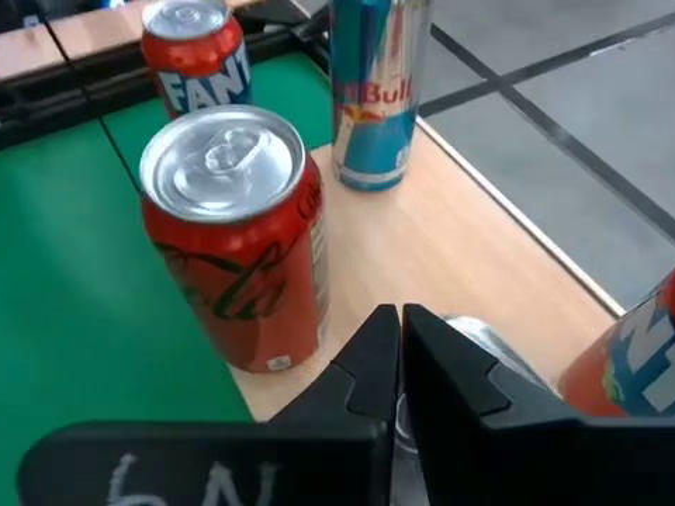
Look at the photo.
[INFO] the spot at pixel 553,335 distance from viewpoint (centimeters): 25
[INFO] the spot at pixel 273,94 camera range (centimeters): 44
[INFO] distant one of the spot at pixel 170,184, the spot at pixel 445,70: spot at pixel 445,70
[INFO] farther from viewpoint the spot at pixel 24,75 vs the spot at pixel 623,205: spot at pixel 623,205
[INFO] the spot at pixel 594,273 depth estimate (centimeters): 126
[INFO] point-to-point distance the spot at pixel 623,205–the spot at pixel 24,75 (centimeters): 154
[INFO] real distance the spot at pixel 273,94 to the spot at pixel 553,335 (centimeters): 33
